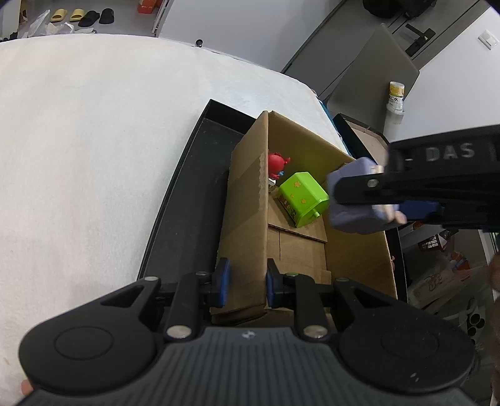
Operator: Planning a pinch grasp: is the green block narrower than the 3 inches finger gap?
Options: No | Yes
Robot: Yes
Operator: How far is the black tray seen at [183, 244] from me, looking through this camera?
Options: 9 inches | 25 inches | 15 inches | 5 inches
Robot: 9 inches
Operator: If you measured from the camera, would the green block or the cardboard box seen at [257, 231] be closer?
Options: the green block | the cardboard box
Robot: the cardboard box
